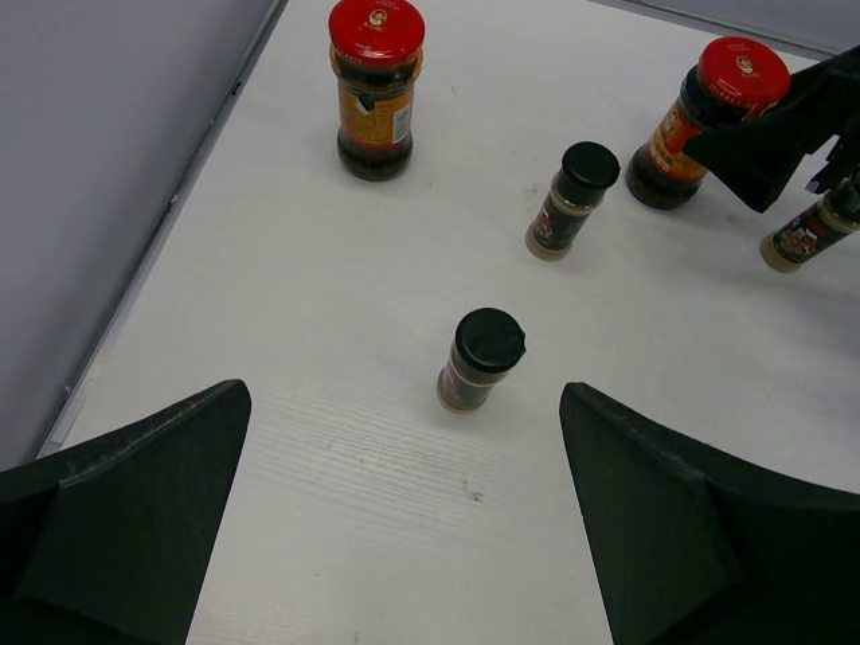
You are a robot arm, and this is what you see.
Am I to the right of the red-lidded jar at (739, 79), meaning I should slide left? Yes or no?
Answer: no
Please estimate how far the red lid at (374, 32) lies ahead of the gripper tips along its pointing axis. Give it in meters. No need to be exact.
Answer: 0.30 m
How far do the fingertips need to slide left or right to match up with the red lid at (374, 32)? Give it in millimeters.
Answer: 30 mm left
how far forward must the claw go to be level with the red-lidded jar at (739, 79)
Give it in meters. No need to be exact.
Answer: 0.29 m
